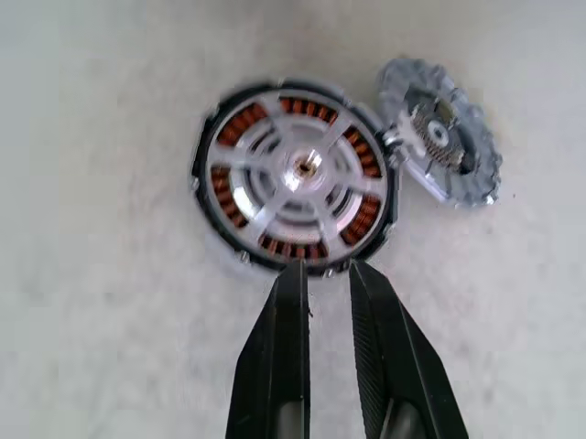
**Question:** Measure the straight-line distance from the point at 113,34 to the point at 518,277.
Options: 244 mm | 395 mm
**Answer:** 244 mm

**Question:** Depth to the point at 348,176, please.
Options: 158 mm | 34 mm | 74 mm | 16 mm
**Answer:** 158 mm

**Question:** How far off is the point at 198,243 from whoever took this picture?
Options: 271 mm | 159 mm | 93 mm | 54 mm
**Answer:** 159 mm

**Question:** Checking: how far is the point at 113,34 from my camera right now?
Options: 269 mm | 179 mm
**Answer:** 179 mm

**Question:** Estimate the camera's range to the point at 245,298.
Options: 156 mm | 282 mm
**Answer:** 156 mm

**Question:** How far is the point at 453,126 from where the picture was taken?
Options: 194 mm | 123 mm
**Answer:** 194 mm

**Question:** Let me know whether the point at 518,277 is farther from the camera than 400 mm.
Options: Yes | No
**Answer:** No

